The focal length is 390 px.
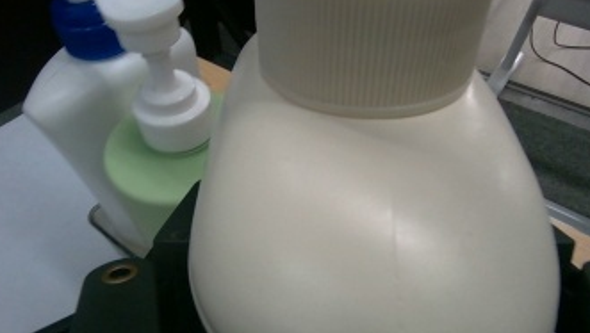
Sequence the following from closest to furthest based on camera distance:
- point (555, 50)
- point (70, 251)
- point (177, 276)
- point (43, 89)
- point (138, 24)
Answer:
point (177, 276) → point (138, 24) → point (43, 89) → point (70, 251) → point (555, 50)

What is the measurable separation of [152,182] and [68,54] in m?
0.093

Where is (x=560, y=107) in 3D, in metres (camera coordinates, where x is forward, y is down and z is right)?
(1.398, -0.217, 0.983)

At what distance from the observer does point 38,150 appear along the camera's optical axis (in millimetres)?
447

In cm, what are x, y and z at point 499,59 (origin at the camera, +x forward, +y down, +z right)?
(158.5, -44.4, 85.2)

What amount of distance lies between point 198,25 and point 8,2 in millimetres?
824

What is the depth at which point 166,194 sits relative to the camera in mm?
173

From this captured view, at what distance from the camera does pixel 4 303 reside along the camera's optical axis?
1.091 feet

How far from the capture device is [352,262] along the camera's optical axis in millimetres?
58

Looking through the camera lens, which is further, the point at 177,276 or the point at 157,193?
the point at 157,193

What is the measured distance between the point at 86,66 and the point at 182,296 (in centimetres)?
17.2

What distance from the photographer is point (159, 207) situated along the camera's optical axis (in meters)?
0.174

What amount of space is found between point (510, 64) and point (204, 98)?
1613mm

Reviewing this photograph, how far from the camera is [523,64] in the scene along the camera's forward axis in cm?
156.7

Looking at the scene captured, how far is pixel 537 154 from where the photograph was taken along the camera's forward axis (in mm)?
1259

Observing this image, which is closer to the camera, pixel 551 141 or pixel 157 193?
pixel 157 193

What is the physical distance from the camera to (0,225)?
0.384m

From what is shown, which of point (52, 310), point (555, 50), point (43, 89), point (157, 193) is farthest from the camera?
point (555, 50)

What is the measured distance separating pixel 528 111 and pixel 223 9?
1.199 metres

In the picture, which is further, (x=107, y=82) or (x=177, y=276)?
(x=107, y=82)

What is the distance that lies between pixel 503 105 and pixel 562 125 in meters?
0.206

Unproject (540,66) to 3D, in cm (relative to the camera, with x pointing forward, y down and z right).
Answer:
(156.0, -41.0, 101.2)

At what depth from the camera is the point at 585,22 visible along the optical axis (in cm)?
131.6
